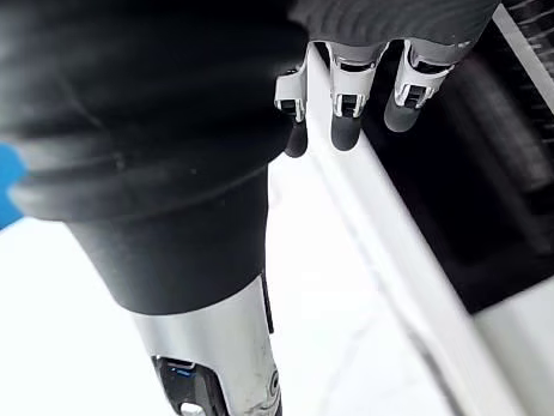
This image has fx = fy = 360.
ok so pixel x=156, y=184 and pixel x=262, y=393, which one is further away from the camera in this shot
Pixel x=262, y=393.

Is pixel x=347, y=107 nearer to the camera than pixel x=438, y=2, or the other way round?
Pixel x=438, y=2.

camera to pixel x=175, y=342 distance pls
~6.6 centimetres.

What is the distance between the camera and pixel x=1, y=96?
~5.0 centimetres.

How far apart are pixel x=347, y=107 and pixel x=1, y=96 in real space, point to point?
~14.7 centimetres.

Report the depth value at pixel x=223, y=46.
~5.2 centimetres.

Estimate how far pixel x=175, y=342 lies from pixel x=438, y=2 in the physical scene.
~9.2 centimetres.

